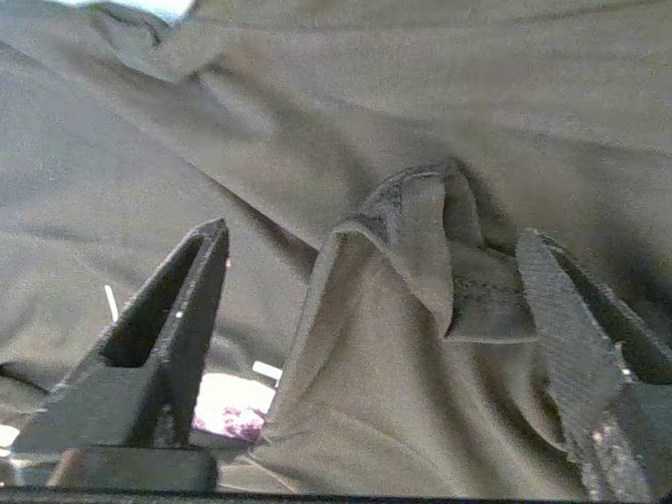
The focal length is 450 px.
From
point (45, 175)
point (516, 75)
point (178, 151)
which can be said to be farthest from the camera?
point (45, 175)

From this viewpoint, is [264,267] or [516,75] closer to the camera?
[516,75]

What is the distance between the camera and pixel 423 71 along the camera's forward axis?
0.442 feet

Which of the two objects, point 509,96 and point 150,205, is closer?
point 509,96

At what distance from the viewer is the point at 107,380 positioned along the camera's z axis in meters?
0.07

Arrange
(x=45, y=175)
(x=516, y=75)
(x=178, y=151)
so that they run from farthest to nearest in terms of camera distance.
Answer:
(x=45, y=175) → (x=178, y=151) → (x=516, y=75)

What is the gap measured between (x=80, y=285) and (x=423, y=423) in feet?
0.70

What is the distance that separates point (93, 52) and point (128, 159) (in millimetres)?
50

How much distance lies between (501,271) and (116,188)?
0.607ft

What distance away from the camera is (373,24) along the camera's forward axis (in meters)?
0.13

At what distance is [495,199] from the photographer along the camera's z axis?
14.6 centimetres

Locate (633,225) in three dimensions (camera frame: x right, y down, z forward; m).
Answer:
(0.088, -0.008, 0.132)

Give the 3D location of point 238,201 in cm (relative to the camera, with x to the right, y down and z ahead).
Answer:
(-4.1, -2.1, 18.8)

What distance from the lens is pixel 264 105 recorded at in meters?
0.16

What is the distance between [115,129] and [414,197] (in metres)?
0.15

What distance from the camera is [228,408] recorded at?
242mm

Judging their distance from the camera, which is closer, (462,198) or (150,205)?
(462,198)

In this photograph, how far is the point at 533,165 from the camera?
13.6 cm

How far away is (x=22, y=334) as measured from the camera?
0.30m

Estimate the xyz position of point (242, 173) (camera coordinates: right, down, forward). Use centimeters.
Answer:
(-3.6, -3.0, 17.1)

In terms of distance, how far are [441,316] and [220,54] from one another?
4.59 inches

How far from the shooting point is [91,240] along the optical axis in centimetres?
24.6

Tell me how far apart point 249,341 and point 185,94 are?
0.370 feet
